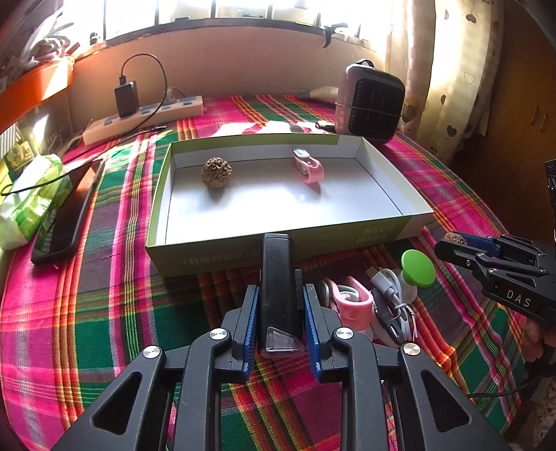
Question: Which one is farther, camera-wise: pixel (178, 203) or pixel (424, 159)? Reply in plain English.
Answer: Pixel (424, 159) lies farther out.

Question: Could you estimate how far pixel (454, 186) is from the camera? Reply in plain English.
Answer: About 30.5cm.

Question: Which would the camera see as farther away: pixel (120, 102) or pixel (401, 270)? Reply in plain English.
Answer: Looks like pixel (120, 102).

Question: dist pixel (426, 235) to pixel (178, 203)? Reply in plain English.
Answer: Roughly 26.1cm.

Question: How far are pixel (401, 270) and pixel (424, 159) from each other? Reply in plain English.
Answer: They're about 31.6cm apart.

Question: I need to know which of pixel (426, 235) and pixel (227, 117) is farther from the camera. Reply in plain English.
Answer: Pixel (227, 117), I'd say.

